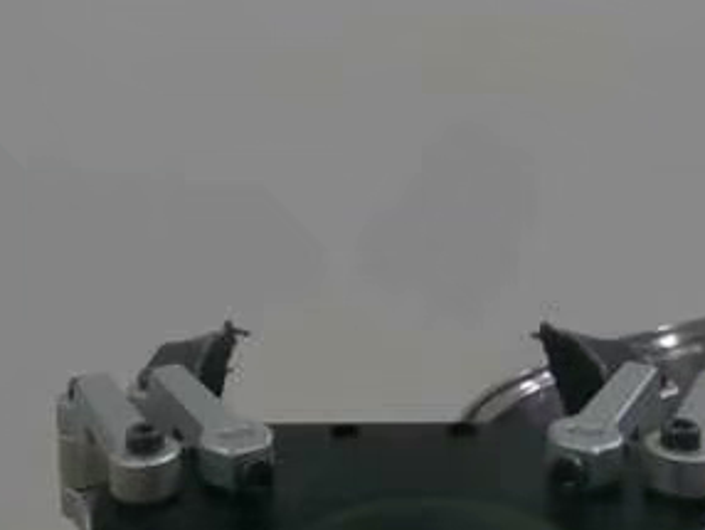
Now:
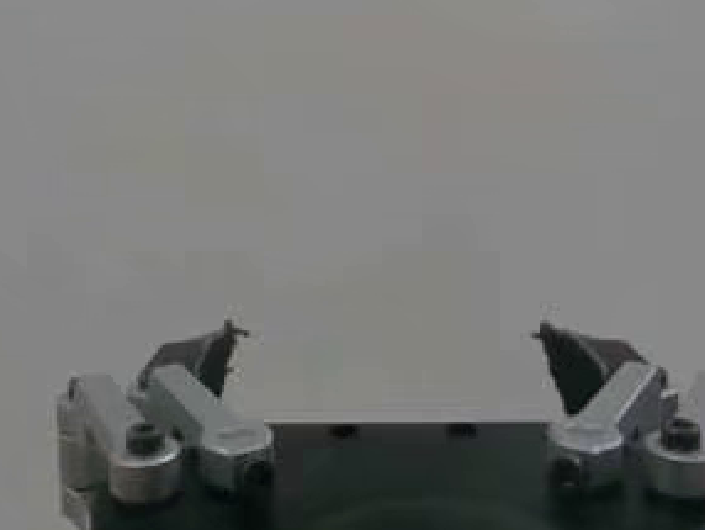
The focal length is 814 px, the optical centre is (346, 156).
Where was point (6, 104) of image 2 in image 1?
[10, 1]
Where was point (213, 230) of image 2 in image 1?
[217, 132]
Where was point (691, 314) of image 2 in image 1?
[689, 227]
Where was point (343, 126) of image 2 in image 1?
[350, 31]
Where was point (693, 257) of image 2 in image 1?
[694, 171]
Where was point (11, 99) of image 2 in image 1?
out of view
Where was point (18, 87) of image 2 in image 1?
out of view
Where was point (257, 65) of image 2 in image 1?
out of view
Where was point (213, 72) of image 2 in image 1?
out of view
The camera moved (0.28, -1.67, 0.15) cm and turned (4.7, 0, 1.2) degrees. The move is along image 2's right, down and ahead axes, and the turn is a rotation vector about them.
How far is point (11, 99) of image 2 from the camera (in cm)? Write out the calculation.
Same point in image 1: out of view, so can't triangulate
Depth by eye ≈ 46.3 cm
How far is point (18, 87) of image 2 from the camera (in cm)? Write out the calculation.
Same point in image 1: out of view, so can't triangulate
Depth by eye ≈ 46.3 cm
